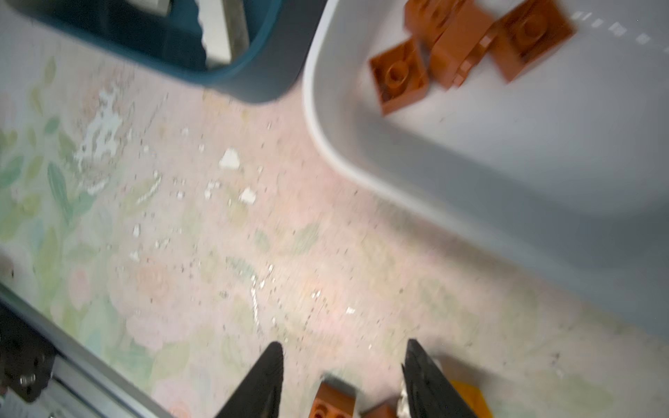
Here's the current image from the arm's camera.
<question>Which side should I shove the white tub seen at (530, 163) from, right or left, so it slides out of the frame across the closer side edge?
A. right B. left</question>
<answer>B. left</answer>
<question>After flipping this image so top swaps with bottom, is the white tub seen at (530, 163) on the left or right?
A. left B. right</question>
<answer>B. right</answer>
